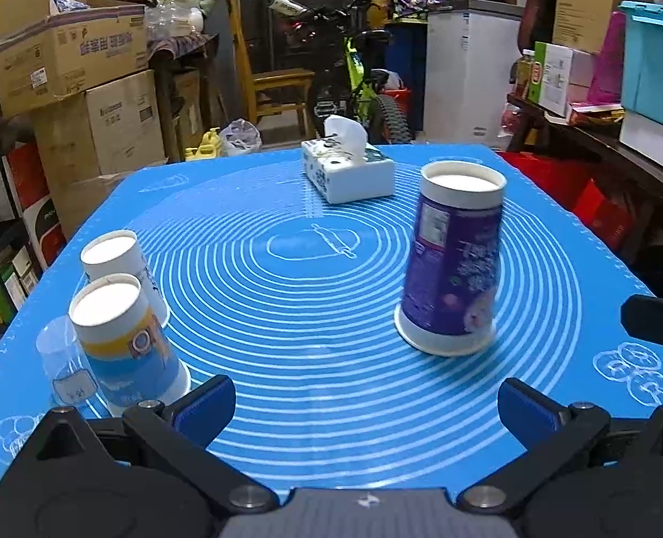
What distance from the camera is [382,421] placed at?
0.779 ft

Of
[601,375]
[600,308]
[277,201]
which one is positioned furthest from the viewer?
[277,201]

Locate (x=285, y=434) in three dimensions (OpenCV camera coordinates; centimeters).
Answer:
(-3.0, 10.3, 23.4)

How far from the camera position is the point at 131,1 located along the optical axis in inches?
38.97

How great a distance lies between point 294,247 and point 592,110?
2.980ft

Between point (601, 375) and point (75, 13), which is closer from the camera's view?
point (601, 375)

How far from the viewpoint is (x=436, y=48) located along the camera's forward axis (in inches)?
67.02

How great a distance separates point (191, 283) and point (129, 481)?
1.101 feet

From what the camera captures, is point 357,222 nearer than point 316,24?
Yes

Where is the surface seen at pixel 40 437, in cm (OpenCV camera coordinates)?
(-7.0, 3.8, 6.9)

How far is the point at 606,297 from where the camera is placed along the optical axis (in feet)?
1.05

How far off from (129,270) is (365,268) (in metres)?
0.21

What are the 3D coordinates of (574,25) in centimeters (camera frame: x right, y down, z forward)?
(69.4, -73.7, 85.9)

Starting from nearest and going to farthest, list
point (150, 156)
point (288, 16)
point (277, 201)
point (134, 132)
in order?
point (277, 201) → point (134, 132) → point (150, 156) → point (288, 16)

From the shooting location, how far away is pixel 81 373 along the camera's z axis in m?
0.24

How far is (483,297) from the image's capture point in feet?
0.85

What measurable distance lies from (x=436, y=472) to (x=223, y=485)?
0.18 m

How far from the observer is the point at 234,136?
1.89 m

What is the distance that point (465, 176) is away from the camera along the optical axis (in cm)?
25.1

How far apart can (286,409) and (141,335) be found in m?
0.10

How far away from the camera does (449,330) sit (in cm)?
26.9

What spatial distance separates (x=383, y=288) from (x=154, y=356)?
20.4cm

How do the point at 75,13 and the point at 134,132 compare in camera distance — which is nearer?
the point at 75,13
